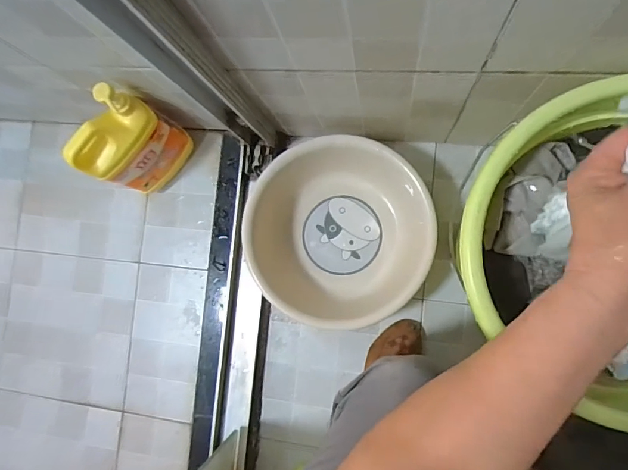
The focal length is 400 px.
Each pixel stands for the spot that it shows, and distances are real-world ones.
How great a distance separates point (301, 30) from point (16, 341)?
33.92 inches

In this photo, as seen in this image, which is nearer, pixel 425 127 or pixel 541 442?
pixel 541 442

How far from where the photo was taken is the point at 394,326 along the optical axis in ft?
2.390

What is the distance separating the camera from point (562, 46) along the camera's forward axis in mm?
409

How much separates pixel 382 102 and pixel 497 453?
1.569ft

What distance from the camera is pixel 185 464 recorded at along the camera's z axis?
0.771 metres

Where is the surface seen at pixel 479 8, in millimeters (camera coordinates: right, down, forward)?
(149, -204, 360)

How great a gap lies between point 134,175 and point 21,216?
0.378m

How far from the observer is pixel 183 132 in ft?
2.521

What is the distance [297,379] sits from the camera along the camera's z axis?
2.558 feet

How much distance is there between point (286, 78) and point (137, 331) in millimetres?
590

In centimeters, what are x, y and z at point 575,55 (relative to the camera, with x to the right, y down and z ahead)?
(27.7, -19.0, 42.3)

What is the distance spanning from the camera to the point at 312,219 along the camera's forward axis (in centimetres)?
78.1

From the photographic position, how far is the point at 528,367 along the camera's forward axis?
0.796 feet

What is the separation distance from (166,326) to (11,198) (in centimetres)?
45.4

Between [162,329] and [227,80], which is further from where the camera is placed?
[162,329]

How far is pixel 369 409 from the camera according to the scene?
35.5 cm

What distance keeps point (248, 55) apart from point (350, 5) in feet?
0.538

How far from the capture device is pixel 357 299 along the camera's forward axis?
0.761 meters

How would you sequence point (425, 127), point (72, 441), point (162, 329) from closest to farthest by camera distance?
point (425, 127), point (162, 329), point (72, 441)

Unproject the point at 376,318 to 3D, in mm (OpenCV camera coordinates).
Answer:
(103, 138, 661)

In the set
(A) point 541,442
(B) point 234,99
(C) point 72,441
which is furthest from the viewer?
(C) point 72,441
